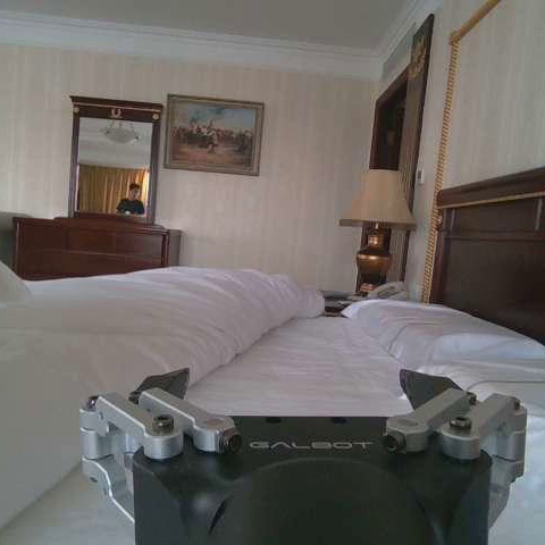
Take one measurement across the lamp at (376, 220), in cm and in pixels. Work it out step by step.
True size ≈ 51.8 cm
Edge pixels: (363, 176), (390, 264)
Apparent size = √((390 − 363)² + (264 − 176)²) = 92 px
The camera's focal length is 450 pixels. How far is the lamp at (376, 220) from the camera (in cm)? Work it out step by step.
Distance = focal length × true size ÷ apparent size = 450 × 51.8 ÷ 92 = 253.4 cm
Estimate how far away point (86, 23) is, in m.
3.490
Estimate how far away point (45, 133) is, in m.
3.597
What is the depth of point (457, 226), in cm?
187.6
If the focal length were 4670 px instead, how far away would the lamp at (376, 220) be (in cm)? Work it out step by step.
Distance = focal length × true size ÷ apparent size = 4670 × 51.8 ÷ 92 = 2629.4 cm
